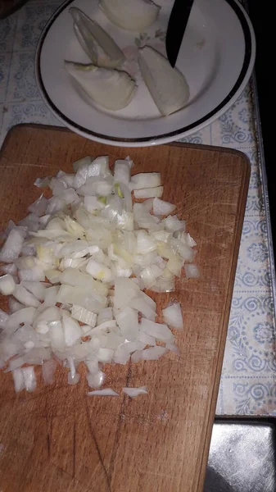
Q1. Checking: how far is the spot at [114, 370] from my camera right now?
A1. 54.9 cm

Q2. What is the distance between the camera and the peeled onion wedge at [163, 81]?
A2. 62.7 cm

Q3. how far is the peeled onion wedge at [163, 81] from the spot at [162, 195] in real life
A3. 10.4 cm

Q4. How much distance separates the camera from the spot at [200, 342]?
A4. 55.1 cm

